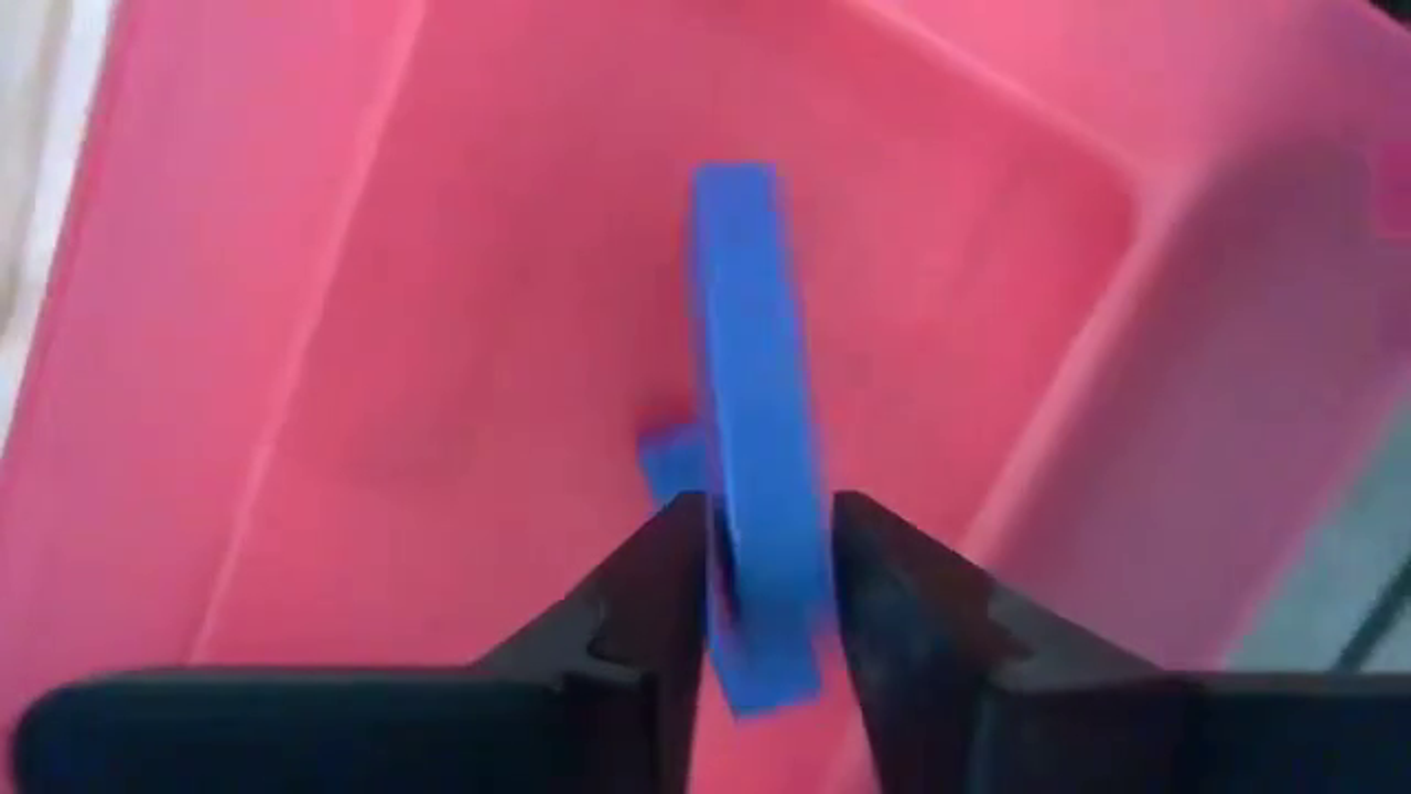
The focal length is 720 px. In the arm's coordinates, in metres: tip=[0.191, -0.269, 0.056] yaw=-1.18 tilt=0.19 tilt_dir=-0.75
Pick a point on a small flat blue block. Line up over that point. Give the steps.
Small flat blue block: at (748, 420)
Going straight down, the gripper lands at: (776, 527)
Gap right in the picture ~ -0.007 m
Gap up in the picture ~ 0.020 m
Picture right, in the arm's axes = (cos(yaw), sin(yaw)) = (cos(-1.18), sin(-1.18)) = (0.381, -0.925)
Picture up, in the arm's axes = (-sin(yaw), cos(yaw)) = (0.925, 0.381)
Move = gap right * picture right + gap up * picture up = -0.007 * (0.381, -0.925) + 0.020 * (0.925, 0.381) = (0.016, 0.014) m
Goal = tip + move = (0.191, -0.269) + (0.016, 0.014) = (0.207, -0.255) m
Length of the move = sqrt(0.016**2 + 0.014**2) = 0.021 m
Already lined up (within 0.02 m)? 0.021 >= 0.02, so no
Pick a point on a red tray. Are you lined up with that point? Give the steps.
Red tray: at (334, 331)
Going straight down, the gripper lands at: (776, 527)
Gap right in the picture ~ -0.083 m
Gap up in the picture ~ 0.020 m
Picture right, in the arm's axes = (cos(yaw), sin(yaw)) = (cos(-1.18), sin(-1.18)) = (0.381, -0.925)
Picture up, in the arm's axes = (-sin(yaw), cos(yaw)) = (0.925, 0.381)
Move = gap right * picture right + gap up * picture up = -0.083 * (0.381, -0.925) + 0.020 * (0.925, 0.381) = (-0.013, 0.084) m
Goal = tip + move = (0.191, -0.269) + (-0.013, 0.084) = (0.178, -0.185) m
Length of the move = sqrt((-0.013)**2 + 0.084**2) = 0.085 m
Lined up (within 0.02 m)? 0.085 >= 0.02, so no
